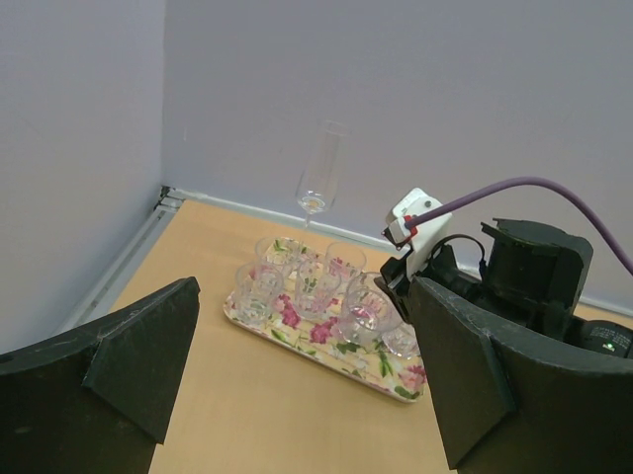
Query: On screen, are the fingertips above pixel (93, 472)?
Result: yes
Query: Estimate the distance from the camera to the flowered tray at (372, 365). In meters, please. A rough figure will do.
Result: 0.53 meters
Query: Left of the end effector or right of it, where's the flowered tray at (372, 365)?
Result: right
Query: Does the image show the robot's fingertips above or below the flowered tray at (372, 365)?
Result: above
